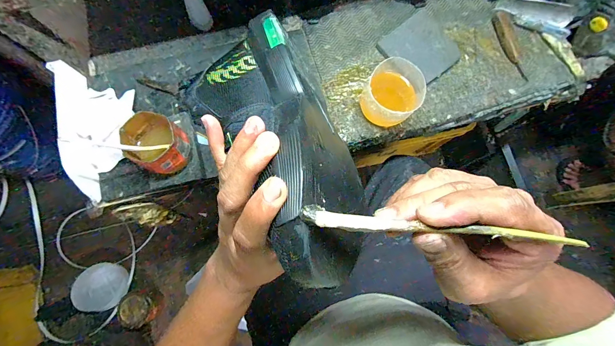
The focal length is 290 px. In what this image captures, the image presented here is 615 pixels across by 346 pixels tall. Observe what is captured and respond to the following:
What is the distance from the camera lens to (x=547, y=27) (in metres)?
0.548

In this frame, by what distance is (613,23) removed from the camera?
0.510 m

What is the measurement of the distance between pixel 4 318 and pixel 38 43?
0.935 meters

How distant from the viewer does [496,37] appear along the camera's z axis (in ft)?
1.814

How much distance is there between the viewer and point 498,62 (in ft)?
1.780

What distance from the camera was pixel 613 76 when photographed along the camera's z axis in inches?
22.05

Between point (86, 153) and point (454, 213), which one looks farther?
point (86, 153)

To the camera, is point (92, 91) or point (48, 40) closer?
point (48, 40)

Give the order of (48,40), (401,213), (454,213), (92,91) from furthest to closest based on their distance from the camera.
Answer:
(92,91), (48,40), (401,213), (454,213)

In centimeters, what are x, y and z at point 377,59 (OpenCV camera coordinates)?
(12.9, -20.9, 53.5)

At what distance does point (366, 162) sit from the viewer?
0.523 m

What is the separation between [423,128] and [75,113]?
0.595m

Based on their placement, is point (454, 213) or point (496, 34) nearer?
point (454, 213)

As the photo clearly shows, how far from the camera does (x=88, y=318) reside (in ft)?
3.124

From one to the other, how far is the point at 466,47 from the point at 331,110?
0.286 meters

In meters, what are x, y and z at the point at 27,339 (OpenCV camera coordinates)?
(-0.889, 0.529, 0.918)

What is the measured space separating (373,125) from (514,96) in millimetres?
279

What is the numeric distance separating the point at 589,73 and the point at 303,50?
1.895ft

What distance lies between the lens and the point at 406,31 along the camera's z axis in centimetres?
52.7

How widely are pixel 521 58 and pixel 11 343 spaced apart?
60.11 inches

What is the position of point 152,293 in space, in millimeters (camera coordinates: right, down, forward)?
(-521, 405, 970)

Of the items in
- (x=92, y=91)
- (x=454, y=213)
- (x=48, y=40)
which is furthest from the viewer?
(x=92, y=91)

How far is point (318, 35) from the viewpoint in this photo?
553 mm
